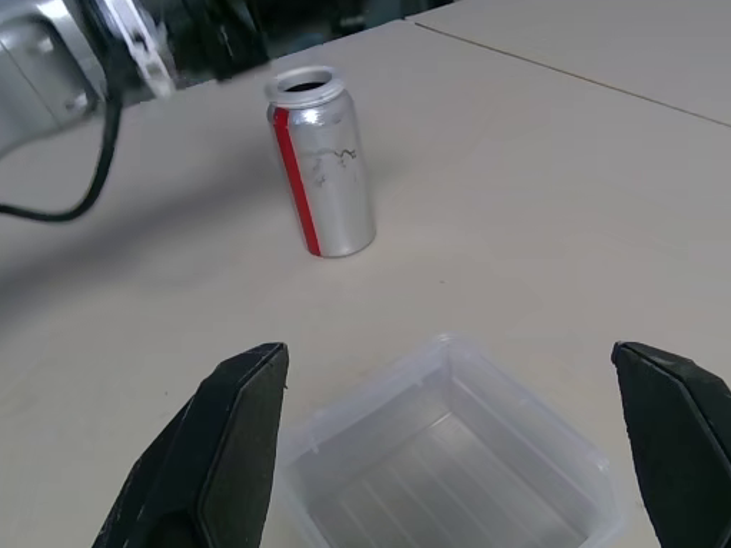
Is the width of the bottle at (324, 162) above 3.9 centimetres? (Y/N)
Y
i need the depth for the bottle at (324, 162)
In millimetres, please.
Approx. 351 millimetres
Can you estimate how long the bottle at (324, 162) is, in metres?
Approx. 0.125 metres
